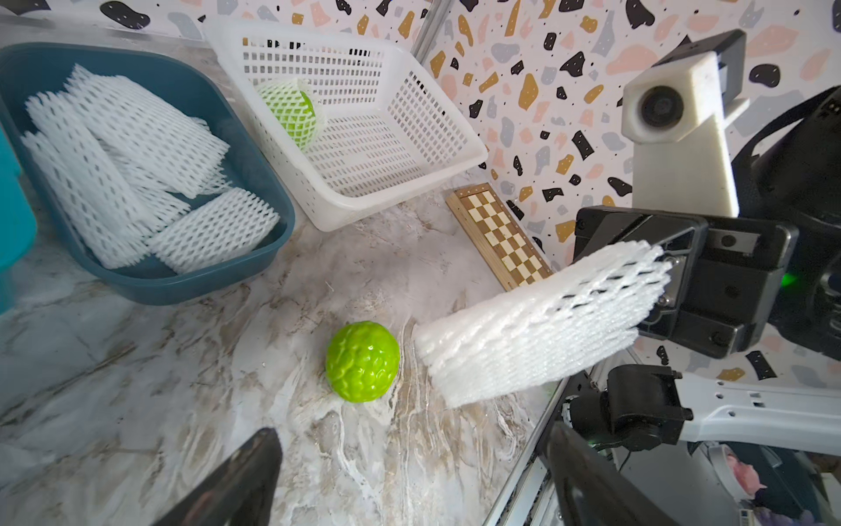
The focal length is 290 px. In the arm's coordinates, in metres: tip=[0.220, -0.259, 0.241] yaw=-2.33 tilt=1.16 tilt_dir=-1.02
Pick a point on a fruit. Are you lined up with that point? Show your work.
Fruit: at (363, 351)
Spot straight below the gripper: (283, 479)
Offset right in the image ≈ 0.036 m
Offset up in the image ≈ 0.090 m
Image right, in the arm's axes = (cos(yaw), sin(yaw)) = (cos(-2.33), sin(-2.33)) = (-0.688, -0.725)
Image up, in the arm's axes = (-sin(yaw), cos(yaw)) = (0.725, -0.688)
Move = offset right · image right + offset up · image up = 0.036 · (-0.688, -0.725) + 0.090 · (0.725, -0.688) = (0.040, -0.088) m
Goal = tip + move = (0.220, -0.259) + (0.040, -0.088) = (0.260, -0.347) m
Distance to move = √(0.040² + (-0.088)²) = 0.097 m
Lined up (within 0.02 m)? 0.097 ≥ 0.02, so no
